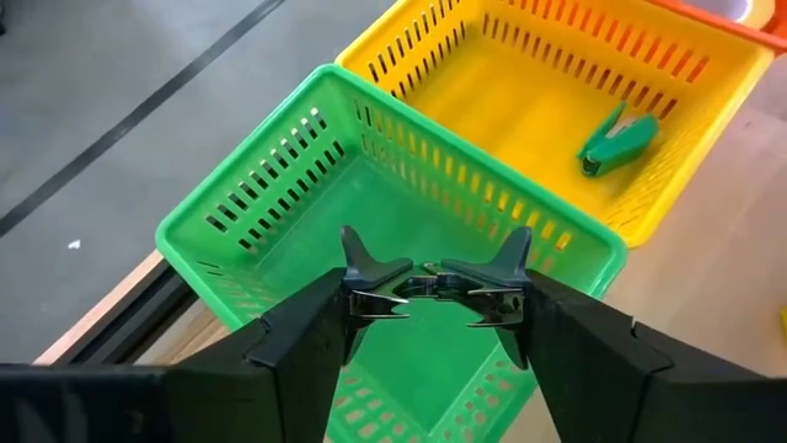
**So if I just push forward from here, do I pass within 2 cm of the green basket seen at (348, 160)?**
No.

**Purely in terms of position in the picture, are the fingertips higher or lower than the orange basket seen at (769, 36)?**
Lower.

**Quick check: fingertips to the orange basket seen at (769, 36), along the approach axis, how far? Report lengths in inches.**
3 in.

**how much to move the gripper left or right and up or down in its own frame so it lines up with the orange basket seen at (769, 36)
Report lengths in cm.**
Right by 14 cm; up by 7 cm.

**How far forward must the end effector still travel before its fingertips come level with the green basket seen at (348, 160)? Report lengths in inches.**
5 in.

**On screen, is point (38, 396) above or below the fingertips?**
Below.

